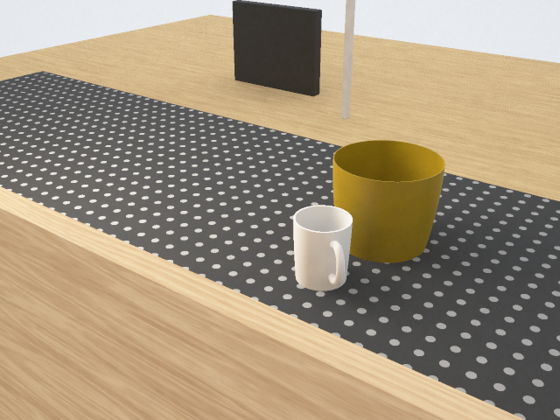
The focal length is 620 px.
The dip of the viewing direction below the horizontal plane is 27 degrees.
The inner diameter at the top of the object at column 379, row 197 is 0.149 m.
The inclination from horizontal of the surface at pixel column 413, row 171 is 86 degrees.
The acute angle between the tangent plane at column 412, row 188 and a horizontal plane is 89 degrees.
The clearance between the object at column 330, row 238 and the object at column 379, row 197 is 0.024 m.
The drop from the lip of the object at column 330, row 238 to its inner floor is 0.082 m.
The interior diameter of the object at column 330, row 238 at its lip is 0.070 m.
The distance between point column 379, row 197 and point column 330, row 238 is 0.094 m.
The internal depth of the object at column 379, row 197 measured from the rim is 0.124 m.
